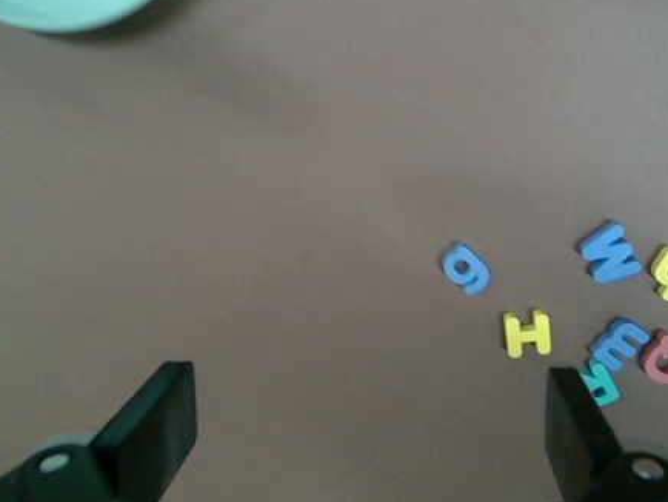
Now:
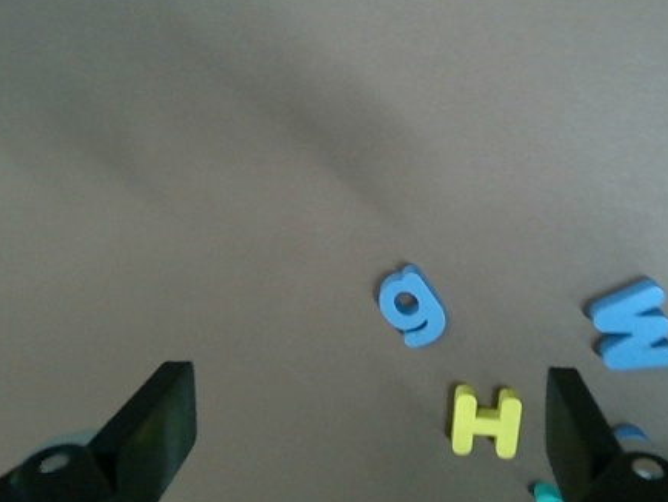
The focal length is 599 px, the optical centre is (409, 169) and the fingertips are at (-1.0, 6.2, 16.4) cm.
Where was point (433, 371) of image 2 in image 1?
[486, 308]
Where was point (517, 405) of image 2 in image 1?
[546, 318]
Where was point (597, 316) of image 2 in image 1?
[585, 250]
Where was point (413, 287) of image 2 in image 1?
[464, 256]
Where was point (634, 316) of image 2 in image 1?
[608, 246]
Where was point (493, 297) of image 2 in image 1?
[516, 252]
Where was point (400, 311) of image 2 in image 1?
[458, 273]
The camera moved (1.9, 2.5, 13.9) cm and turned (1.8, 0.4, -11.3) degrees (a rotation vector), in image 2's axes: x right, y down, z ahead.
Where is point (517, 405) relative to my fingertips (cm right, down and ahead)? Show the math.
Same point in image 1: (546, 318)
Lens distortion: small
Corrected for the turn = (546, 318) rotated by (-1.8, -0.4, 11.3) degrees = (509, 362)
Parallax in y = 362 − 405 = -43 px
Pixels from centre = 362 − 169 = 193 px
Depth = (focal length × move down − pixels from centre × move ahead) ÷ parallax = (599 × 2.5 − 193 × 13.9) ÷ (-43) = (1497.5 − 2682.7) ÷ (-43) = -1185.2 ÷ (-43) = 27.6 cm
Right of the camera = (x − centre x) × depth ÷ focal length = (517 − 409) × 27.6 ÷ 599 = 5.0 cm
Down from the camera = (y − centre y) × depth ÷ focal length = (405 − 169) × 27.6 ÷ 599 = 10.9 cm
From the fingertips = (right, down, depth) − fingertips = (5.0, 10.9, 27.6) − (-1.0, 6.2, 16.4) = (6.0, 4.7, 11.2) cm
Is that point where the fingertips would close? no
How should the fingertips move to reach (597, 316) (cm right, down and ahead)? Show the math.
Same point in image 1: (585, 250)
Lens distortion: small
Corrected for the turn = (585, 250) rotated by (-1.8, -0.4, 11.3) degrees = (560, 302)
Parallax in x = 560 − 597 = -37 px
Pixels from centre = 560 − 409 = 151 px
Depth = (focal length × move right − pixels from centre × move ahead) ÷ parallax = (599 × 1.9 − 151 × 13.9) ÷ (-37) = (1138.1 − 2098.9) ÷ (-37) = -960.8 ÷ (-37) = 26.0 cm
Right of the camera = (x − centre x) × depth ÷ focal length = (597 − 409) × 26.0 ÷ 599 = 8.2 cm
Down from the camera = (y − centre y) × depth ÷ focal length = (316 − 169) × 26.0 ÷ 599 = 6.4 cm
From the fingertips = (right, down, depth) − fingertips = (8.2, 6.4, 26.0) − (-1.0, 6.2, 16.4) = (9.2, 0.2, 9.6) cm
Is that point where the fingertips would close? no
